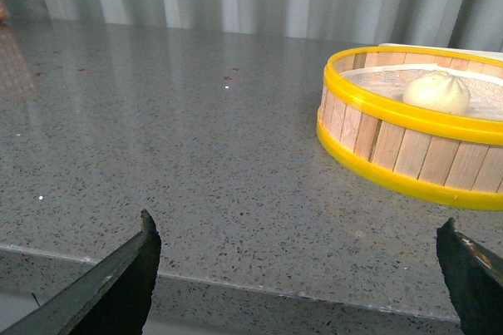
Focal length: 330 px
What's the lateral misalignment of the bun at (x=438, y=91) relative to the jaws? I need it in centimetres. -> right by 14.6
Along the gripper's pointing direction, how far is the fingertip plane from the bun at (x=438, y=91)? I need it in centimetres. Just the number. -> 21.1
